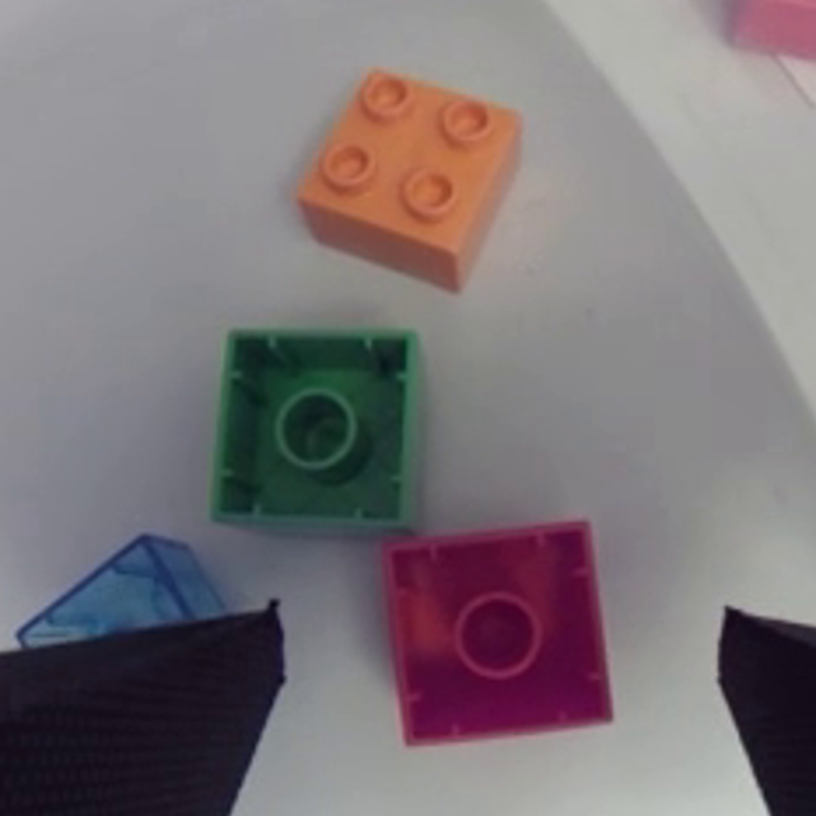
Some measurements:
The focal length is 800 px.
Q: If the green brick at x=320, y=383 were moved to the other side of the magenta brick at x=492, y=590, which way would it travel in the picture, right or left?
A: Right.
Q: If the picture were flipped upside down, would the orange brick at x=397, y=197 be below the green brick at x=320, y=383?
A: Yes.
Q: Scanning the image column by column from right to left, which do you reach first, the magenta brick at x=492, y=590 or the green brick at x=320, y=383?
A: The magenta brick.
